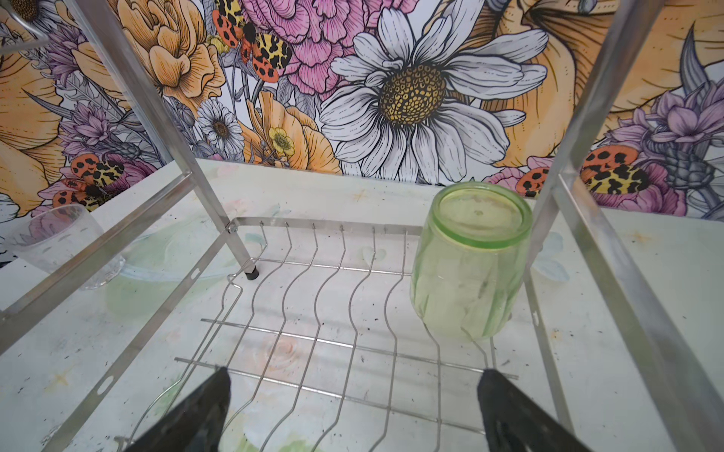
I want to know how far the dish rack at (649, 328) is from the camera. Tell me briefly.
Answer:
10.1 centimetres or so.
Hand frame: the dish rack at (649, 328)'s up/down offset from the tool axis? Tell me briefly.
Answer:
Shift 1.2 centimetres up to line up.
The dish rack at (649, 328) on the left side of the tool?
Answer:
No
